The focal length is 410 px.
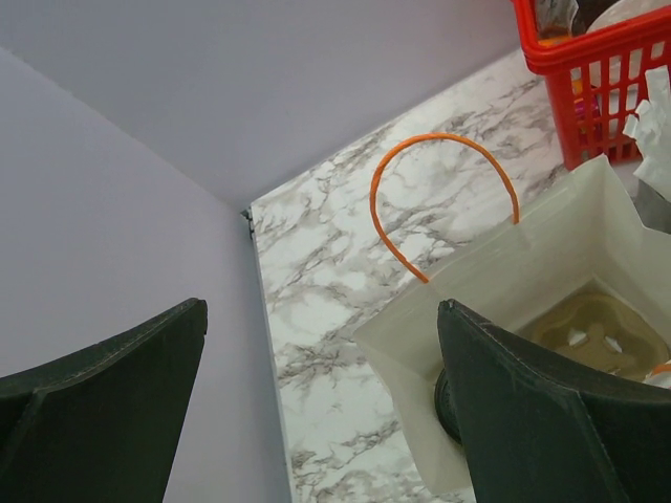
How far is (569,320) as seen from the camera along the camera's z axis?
1.484ft

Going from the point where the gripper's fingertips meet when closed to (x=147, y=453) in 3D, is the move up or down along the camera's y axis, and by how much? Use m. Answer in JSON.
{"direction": "down", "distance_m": 0.031}

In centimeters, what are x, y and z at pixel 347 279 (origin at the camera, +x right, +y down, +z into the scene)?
(1.4, 3.5, 63.9)

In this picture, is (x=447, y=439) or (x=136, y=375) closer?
(x=136, y=375)

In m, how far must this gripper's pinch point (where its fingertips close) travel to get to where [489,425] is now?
0.069

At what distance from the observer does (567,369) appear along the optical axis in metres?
0.083

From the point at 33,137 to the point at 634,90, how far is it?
25.61 inches

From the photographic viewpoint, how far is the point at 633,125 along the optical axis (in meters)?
0.304

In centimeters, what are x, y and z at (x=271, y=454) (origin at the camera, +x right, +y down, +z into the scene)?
(-9.7, 28.5, 58.9)

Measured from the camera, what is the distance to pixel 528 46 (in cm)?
35.6

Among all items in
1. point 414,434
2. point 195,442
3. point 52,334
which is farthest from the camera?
point 195,442

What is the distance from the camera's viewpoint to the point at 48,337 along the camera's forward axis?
1.281ft

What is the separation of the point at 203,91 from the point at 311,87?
0.544ft

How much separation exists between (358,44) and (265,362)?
0.521 meters

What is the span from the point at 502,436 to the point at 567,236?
0.265 meters

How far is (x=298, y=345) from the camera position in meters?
0.632

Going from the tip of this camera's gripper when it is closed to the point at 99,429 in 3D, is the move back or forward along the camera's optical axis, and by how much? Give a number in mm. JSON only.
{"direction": "back", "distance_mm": 66}

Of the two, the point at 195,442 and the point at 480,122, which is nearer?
the point at 195,442

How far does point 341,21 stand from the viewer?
0.575 meters

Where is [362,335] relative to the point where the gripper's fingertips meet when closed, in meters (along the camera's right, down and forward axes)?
(0.023, 0.038, 0.146)

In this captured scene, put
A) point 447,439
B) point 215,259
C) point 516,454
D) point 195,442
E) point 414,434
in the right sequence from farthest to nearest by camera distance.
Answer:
point 215,259 → point 195,442 → point 447,439 → point 414,434 → point 516,454

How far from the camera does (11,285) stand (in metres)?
0.380

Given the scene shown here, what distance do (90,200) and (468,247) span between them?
46.4 centimetres

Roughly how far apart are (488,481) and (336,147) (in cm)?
70.9

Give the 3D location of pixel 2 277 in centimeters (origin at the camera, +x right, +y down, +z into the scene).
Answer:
(-31.2, 1.9, 37.7)

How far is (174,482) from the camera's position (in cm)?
43.8
